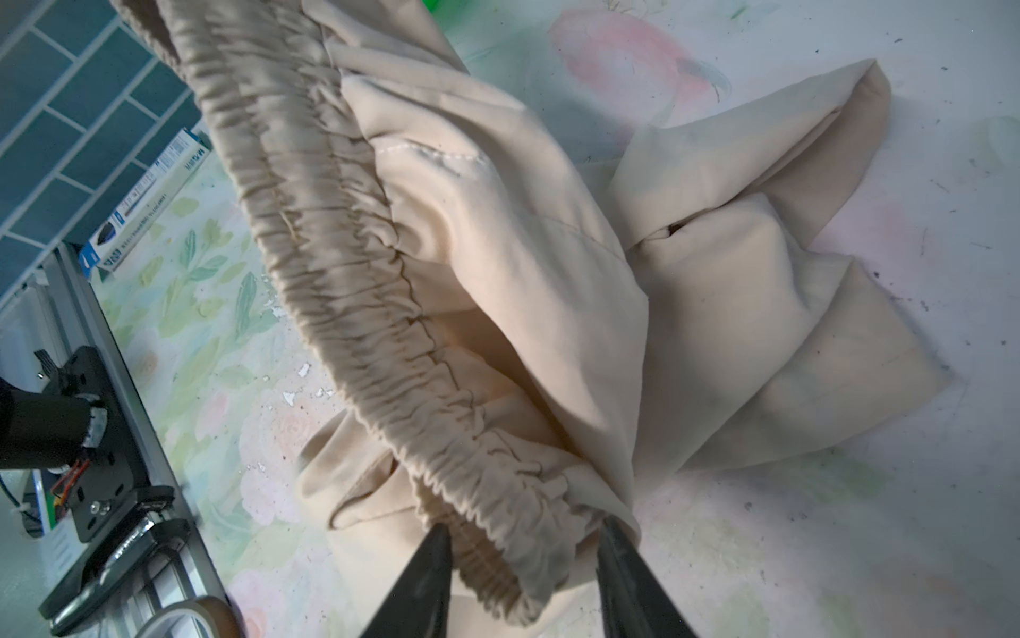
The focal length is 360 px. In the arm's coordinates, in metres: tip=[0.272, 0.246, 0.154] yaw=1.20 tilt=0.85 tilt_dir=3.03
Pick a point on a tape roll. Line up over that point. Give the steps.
Tape roll: pixel (207, 610)
Where the gripper would land: (516, 534)
Gap right in the image ~ -0.266 m
Gap up in the image ~ -0.071 m
Image right, in the arm's axes = (cos(yaw), sin(yaw)) = (cos(1.20), sin(1.20)) = (0.362, 0.932)
Image up, in the arm's axes = (-sin(yaw), cos(yaw)) = (-0.932, 0.362)
Move = gap right * image right + gap up * image up = -0.266 * (0.362, 0.932) + (-0.071) * (-0.932, 0.362) = (-0.030, -0.274) m
New position = tip + move = (0.272, 0.246) + (-0.030, -0.274) = (0.242, -0.028) m
Length of the move = sqrt((-0.030)**2 + (-0.274)**2) = 0.276 m
Already lined up (within 0.02 m)? 0.276 >= 0.02, so no
